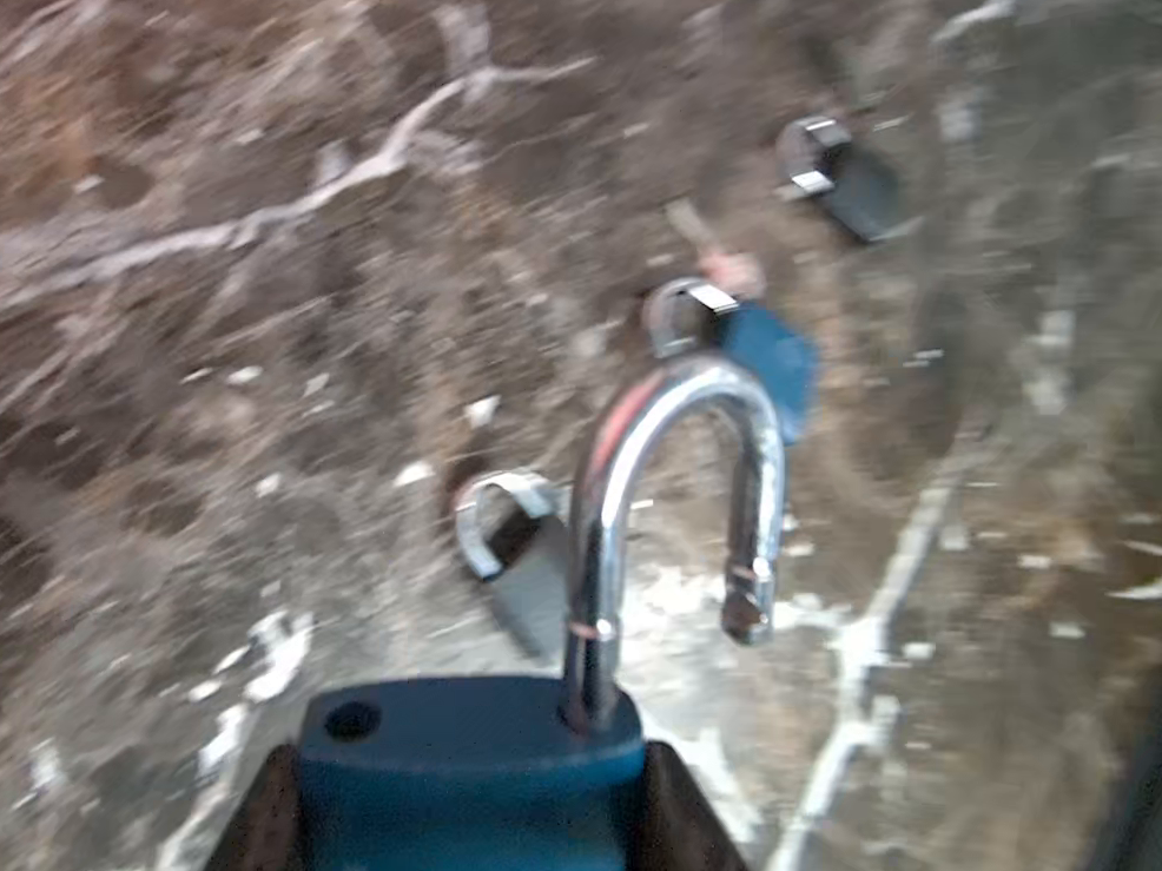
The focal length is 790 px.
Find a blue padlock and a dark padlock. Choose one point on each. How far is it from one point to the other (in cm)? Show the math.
Blue padlock: at (464, 782), depth: about 8.0 cm
Dark padlock: at (842, 177), depth: about 29.3 cm
Offset in the image plane: about 16.8 cm
Depth offset = 29.3 - 8.0 = 21.3 cm
Total distance = sqrt(offset in the image plane^2 + depth offset^2) = sqrt(16.8^2 + 21.3^2) = 27.1 cm
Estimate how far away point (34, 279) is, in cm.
20.8
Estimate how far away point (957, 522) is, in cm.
29.2
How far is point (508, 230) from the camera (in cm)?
25.6
